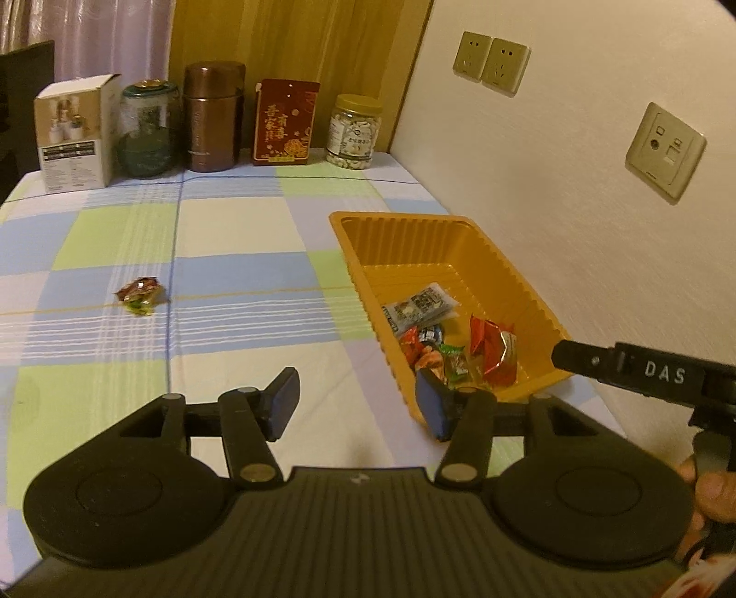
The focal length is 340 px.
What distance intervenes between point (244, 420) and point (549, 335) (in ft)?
1.156

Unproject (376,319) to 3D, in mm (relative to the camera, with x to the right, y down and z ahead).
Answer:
(15, 23, 290)

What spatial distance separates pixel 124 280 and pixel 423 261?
38.9 cm

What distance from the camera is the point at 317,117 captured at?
65.5 centimetres

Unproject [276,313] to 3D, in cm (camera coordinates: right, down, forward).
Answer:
(-8.6, 2.2, 35.7)

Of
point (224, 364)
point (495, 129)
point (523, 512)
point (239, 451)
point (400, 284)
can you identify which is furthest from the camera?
point (495, 129)

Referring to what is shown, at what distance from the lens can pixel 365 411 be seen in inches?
11.55

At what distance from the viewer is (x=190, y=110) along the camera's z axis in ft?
1.567

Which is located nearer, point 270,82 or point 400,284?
point 400,284

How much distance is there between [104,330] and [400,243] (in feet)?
1.209

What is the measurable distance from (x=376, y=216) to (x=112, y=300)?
32.8 cm

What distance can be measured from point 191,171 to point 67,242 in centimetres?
26.8

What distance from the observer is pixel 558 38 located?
1.060ft

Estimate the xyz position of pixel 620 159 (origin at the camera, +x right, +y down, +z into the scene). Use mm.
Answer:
(313, -158, 299)

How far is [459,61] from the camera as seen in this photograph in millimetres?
513

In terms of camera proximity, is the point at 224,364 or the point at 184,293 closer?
the point at 224,364

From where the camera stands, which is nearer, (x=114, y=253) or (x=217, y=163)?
(x=114, y=253)

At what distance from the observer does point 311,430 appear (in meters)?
0.269

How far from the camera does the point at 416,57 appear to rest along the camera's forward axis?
623 mm

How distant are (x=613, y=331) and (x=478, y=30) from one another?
53.7 centimetres

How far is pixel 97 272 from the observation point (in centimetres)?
33.2

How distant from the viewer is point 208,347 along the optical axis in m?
0.305

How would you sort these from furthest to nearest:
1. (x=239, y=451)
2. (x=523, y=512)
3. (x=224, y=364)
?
(x=224, y=364)
(x=239, y=451)
(x=523, y=512)
